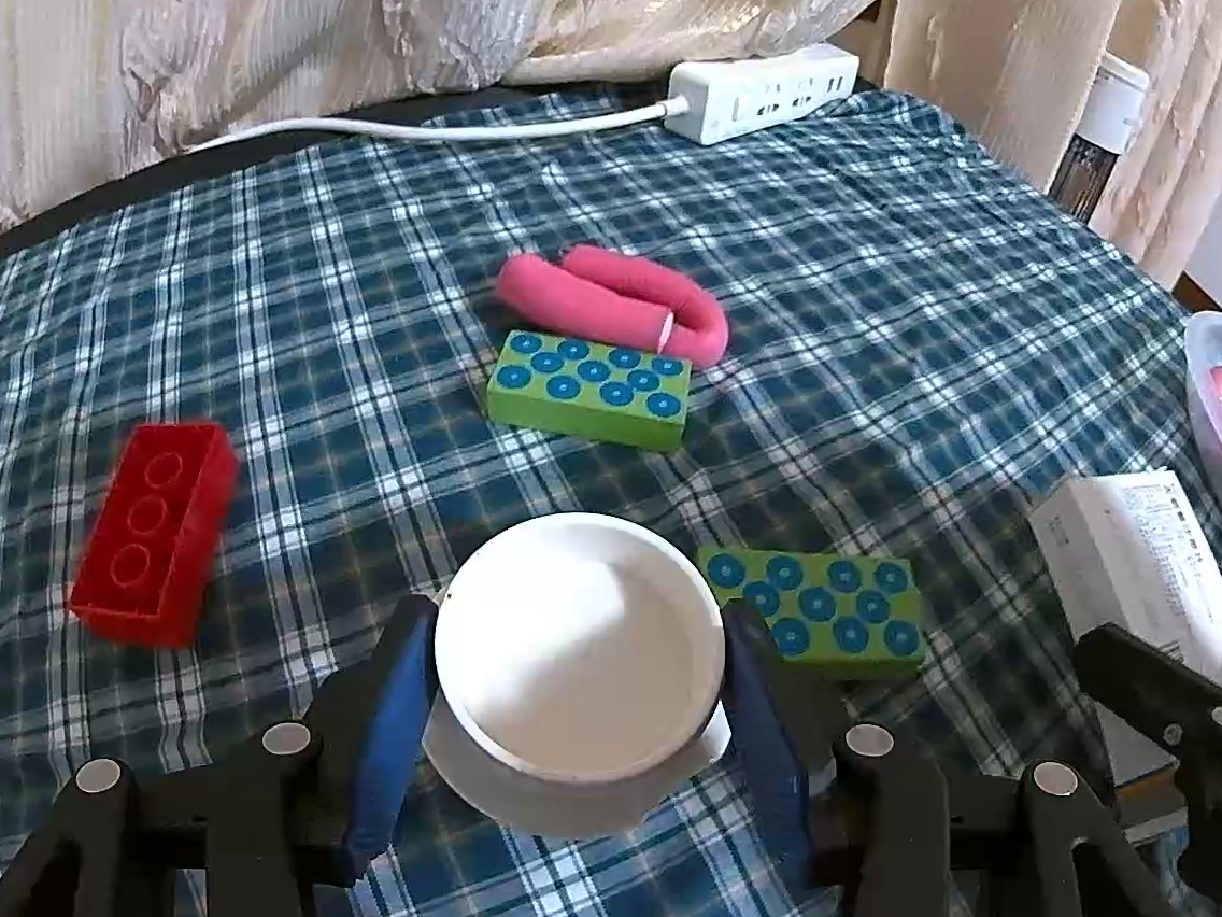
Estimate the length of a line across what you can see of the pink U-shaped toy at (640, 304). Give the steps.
Physical size ≈ 8.0 cm
Edges: (500, 270), (727, 326)
Apparent size = √((727 − 500)² + (326 − 270)²) = 234 px
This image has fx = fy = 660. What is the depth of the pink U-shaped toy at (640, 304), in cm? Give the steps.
Distance = focal length × physical size ÷ apparent size = 660 × 8.0 ÷ 234 = 22.6 cm
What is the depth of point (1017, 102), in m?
0.444
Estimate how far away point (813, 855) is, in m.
0.063
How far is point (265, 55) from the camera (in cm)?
29.8
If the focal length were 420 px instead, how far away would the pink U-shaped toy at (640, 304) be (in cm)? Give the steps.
Distance = focal length × physical size ÷ apparent size = 420 × 8.0 ÷ 234 = 14.4 cm
